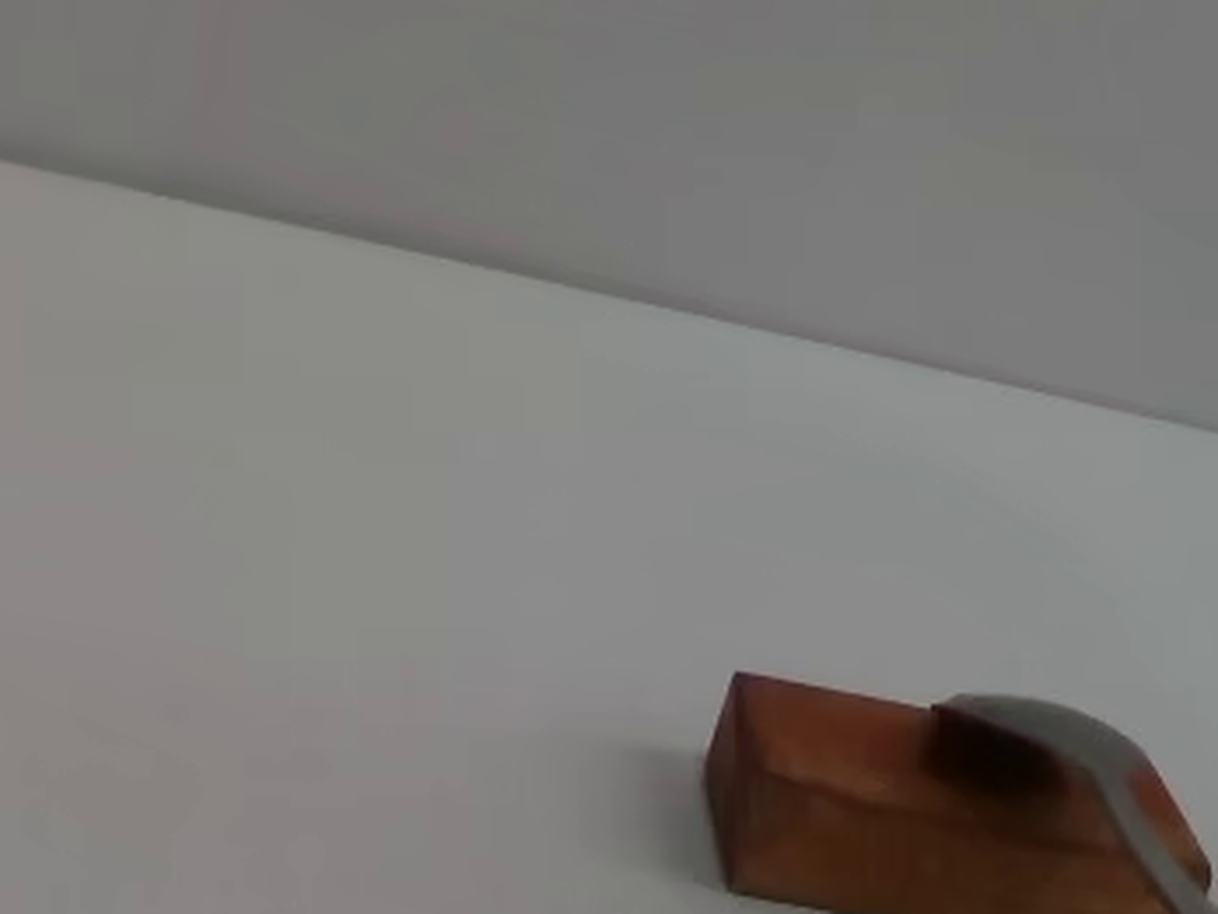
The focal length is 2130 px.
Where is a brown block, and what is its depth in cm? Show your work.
Location: (841, 817)
Edge pixels: (708, 777), (1124, 854)
Apparent span = √((1124 − 708)² + (854 − 777)²) = 423 px
Actual span ≈ 5.4 cm
Distance = focal length × actual span / apparent span = 2130 × 5.4 / 423 = 27.2 cm
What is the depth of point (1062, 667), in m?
0.366
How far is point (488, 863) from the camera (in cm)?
25.3
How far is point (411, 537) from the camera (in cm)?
33.7
